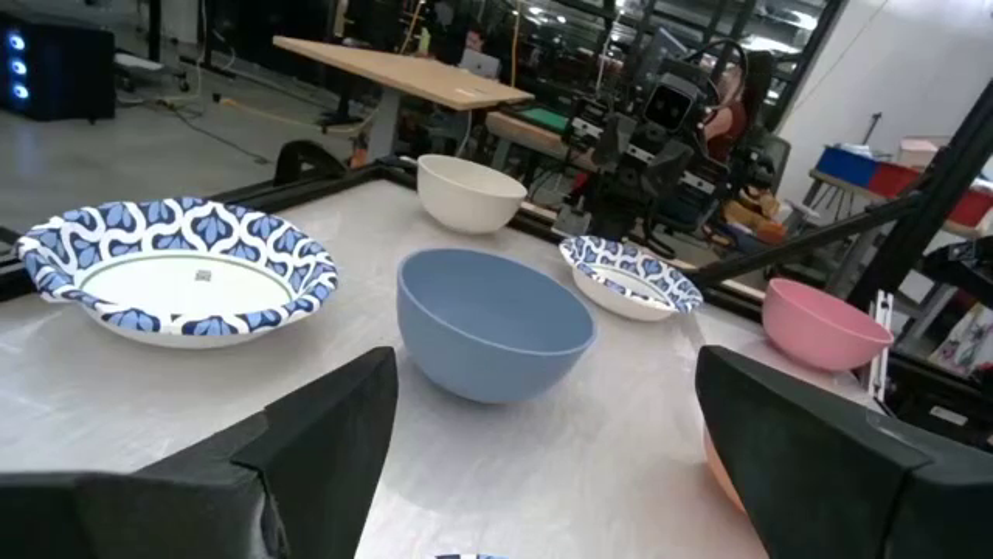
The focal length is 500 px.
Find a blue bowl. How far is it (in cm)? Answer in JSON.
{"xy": [494, 325], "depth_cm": 43.7}
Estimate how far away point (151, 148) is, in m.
2.666
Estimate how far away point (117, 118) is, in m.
2.894
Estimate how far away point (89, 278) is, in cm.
34.4
